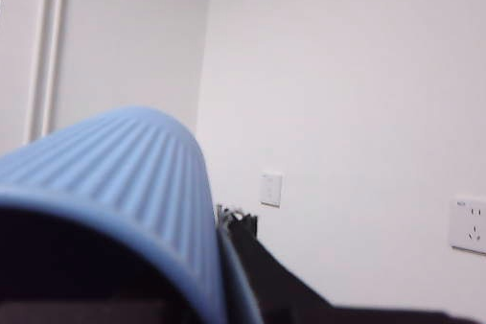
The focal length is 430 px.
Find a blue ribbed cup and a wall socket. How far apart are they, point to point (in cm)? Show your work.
Blue ribbed cup: at (117, 159), depth ≈ 10.0 cm
Wall socket: at (477, 227), depth ≈ 75.5 cm
Difference across the image ≈ 49.6 cm
Depth difference = 75.5 − 10.0 = 65.5 cm
Straight-line distance = √(difference across the image² + depth difference²) = √(49.6² + 65.5²) = 82.2 cm
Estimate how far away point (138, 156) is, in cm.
10.7
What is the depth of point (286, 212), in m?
1.159
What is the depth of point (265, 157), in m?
1.240
